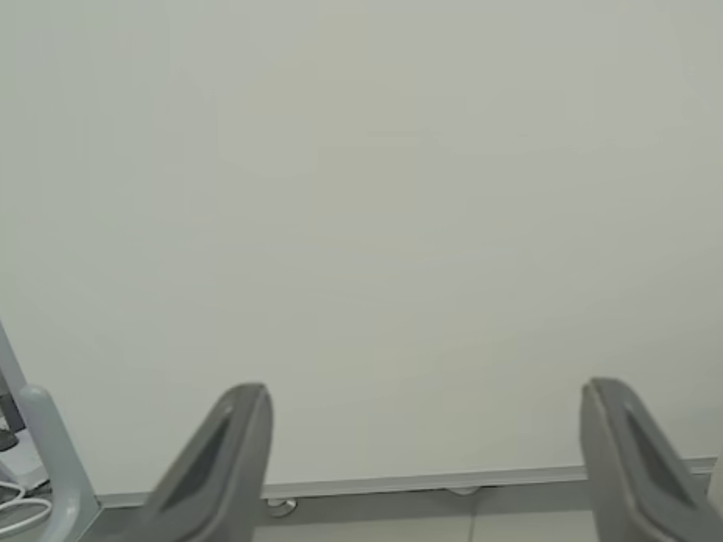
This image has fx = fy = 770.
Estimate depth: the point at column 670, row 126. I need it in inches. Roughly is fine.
27 inches
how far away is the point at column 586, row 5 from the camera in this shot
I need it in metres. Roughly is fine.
0.67 metres
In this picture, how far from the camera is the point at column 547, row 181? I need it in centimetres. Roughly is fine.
73 centimetres
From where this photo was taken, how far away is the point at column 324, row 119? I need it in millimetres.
748 millimetres
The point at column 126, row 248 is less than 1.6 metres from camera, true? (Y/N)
Y
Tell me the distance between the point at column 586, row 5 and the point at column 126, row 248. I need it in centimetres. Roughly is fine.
52 centimetres
